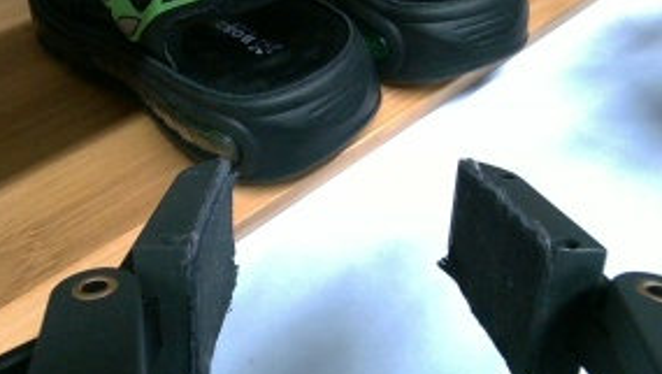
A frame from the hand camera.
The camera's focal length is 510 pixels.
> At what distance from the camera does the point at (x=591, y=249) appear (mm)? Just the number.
65
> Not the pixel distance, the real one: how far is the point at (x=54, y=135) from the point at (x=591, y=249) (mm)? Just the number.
184
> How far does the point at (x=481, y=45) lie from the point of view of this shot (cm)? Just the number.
17.9
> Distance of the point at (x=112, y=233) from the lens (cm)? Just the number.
16.0
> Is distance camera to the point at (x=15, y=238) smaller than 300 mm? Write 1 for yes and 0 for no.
1
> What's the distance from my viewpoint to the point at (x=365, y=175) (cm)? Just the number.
18.3
